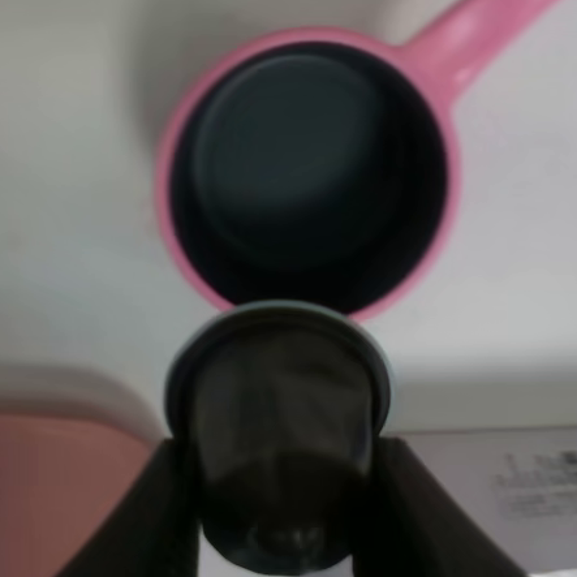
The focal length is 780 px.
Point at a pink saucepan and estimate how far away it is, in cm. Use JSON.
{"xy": [308, 167], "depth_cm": 27.4}
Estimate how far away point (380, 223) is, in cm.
27.7
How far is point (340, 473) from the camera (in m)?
0.099
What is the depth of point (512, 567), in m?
0.084
